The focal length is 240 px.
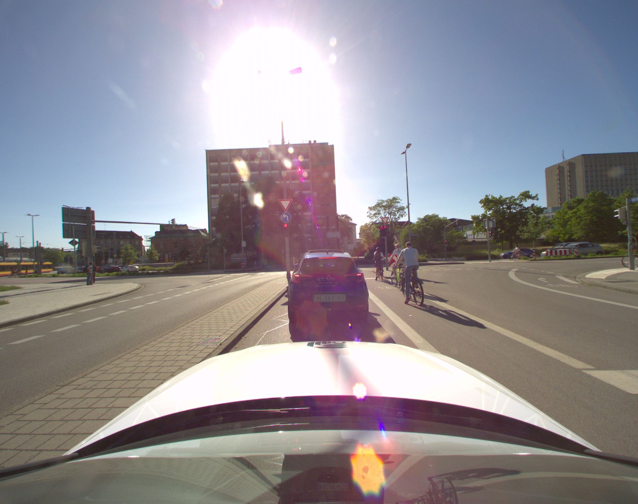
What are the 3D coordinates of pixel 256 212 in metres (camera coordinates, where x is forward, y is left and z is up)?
(49.68, 13.86, 7.75)

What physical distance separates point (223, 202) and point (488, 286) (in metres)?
51.6

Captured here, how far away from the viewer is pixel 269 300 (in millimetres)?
7276

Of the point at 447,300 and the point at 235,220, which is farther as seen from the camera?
the point at 235,220

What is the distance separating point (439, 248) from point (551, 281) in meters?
48.0

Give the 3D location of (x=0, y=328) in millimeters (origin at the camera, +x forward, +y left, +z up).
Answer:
(6144, 8315, -1969)

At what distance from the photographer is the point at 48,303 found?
32.2 feet

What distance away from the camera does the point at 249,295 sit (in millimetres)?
8213

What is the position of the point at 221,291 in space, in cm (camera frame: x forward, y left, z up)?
(1048, 448, -177)

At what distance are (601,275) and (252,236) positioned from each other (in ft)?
155

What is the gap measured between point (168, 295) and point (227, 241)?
39.1 m

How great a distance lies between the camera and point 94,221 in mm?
19645

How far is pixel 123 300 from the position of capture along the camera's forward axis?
951cm

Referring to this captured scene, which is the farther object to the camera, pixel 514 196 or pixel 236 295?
pixel 514 196

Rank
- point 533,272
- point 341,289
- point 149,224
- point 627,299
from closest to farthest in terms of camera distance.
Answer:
point 341,289
point 627,299
point 533,272
point 149,224

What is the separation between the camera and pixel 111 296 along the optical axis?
1063 cm

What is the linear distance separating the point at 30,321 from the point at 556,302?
14.9 metres

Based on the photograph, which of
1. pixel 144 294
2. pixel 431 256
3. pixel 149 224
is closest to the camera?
pixel 144 294

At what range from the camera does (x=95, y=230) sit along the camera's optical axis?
65.5 feet

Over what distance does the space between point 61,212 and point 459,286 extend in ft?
89.5

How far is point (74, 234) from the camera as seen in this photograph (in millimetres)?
18616

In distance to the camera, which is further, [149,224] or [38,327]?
[149,224]

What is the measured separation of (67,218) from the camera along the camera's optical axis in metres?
18.3
